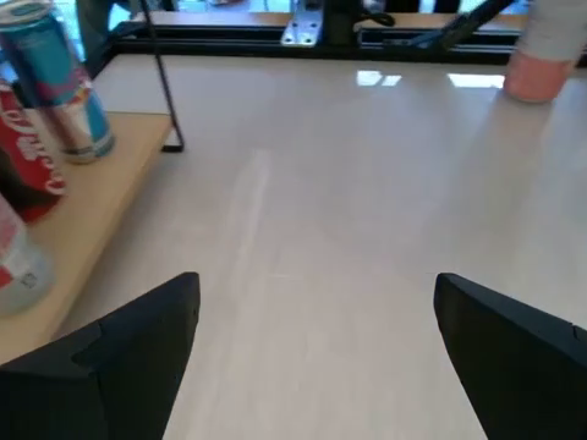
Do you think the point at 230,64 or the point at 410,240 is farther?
the point at 230,64

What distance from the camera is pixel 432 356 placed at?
289 millimetres

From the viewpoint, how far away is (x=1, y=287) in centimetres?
23.9

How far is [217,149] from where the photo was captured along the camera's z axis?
0.454m

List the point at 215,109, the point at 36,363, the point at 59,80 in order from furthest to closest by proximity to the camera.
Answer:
the point at 215,109 → the point at 59,80 → the point at 36,363

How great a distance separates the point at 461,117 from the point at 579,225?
0.179 meters

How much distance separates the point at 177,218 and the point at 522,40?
436 millimetres

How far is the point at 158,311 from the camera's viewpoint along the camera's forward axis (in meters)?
0.080

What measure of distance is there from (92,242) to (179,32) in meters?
0.477

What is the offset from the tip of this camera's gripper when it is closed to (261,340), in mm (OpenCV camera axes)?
(-28, 71, 188)

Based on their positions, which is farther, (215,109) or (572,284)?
(215,109)

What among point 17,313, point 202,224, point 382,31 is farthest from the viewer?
point 382,31

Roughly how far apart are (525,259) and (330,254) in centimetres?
16.4

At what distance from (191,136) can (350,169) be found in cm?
19.5

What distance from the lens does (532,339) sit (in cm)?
7.1

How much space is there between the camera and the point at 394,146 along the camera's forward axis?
1.481 ft

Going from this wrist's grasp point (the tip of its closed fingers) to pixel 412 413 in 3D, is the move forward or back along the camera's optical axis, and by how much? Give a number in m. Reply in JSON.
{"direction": "forward", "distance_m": 0.153}

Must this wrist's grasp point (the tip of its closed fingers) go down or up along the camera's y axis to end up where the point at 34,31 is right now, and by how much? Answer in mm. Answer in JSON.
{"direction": "up", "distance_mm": 161}

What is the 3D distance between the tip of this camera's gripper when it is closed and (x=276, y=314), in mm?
210

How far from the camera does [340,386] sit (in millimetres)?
275

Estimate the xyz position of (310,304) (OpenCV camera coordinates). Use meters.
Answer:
(0.013, 0.068, 0.318)

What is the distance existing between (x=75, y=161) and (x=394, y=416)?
1.137ft

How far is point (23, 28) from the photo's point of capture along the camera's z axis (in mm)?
277

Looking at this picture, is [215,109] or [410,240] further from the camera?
[215,109]

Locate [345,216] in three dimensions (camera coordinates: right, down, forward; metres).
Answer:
(0.049, -0.003, 0.381)

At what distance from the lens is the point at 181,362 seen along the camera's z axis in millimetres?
94

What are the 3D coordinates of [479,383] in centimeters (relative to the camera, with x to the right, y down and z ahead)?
(4.0, 3.5, 8.6)
